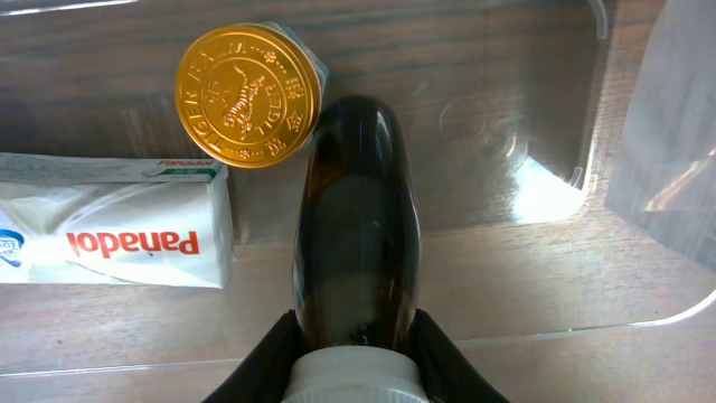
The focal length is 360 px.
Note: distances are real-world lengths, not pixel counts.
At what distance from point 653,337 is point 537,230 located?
4.50 inches

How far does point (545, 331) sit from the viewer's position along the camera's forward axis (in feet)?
0.69

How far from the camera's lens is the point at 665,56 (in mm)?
128

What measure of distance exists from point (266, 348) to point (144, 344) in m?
0.18

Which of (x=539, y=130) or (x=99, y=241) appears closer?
(x=99, y=241)

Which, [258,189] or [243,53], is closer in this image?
[243,53]

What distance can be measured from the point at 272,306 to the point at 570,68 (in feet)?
0.60

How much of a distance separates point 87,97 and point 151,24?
1.71 inches

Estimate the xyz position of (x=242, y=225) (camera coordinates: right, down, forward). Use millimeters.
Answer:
(-57, 11, 178)

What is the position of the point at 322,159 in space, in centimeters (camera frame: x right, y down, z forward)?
(-1.0, -1.1, 9.6)

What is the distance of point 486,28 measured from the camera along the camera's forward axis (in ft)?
0.47

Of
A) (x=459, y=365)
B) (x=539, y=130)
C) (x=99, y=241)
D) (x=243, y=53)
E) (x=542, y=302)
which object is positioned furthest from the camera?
(x=542, y=302)

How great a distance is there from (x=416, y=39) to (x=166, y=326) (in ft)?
0.65

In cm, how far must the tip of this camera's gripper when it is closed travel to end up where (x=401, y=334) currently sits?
2.7

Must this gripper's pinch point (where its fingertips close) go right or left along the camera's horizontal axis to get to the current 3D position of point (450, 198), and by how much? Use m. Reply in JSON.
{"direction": "right", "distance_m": 0.045}

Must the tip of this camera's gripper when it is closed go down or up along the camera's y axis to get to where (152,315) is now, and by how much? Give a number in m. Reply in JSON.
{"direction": "down", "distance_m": 0.029}

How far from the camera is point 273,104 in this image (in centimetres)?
9.9

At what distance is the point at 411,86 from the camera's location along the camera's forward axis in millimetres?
153

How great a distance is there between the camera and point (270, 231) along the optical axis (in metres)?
0.18

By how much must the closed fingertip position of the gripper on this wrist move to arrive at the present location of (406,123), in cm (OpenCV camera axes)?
(2.2, -6.8, 6.4)

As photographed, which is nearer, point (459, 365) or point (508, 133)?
point (459, 365)

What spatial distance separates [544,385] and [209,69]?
258mm

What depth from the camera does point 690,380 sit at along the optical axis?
23.2 cm

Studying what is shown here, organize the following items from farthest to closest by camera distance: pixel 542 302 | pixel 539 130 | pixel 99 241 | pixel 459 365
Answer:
pixel 542 302 > pixel 539 130 > pixel 99 241 > pixel 459 365

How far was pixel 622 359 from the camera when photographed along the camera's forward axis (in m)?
0.22

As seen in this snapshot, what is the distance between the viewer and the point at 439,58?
0.490ft

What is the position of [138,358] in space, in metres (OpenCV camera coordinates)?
(-0.132, 0.093, 0.214)
